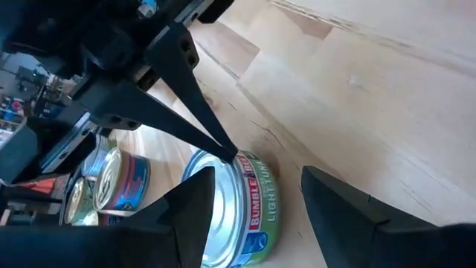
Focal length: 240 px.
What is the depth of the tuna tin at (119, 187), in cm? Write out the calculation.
Physical span ≈ 7.5 cm
Edges: (112, 210), (132, 154)
Apparent span = √((132 − 112)² + (210 − 154)²) = 59 px
Distance from the camera = focal length × physical span ÷ apparent span = 240 × 7.5 ÷ 59 = 30.5 cm
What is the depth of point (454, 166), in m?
0.109
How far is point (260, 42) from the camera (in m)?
0.245
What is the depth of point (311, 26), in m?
0.201
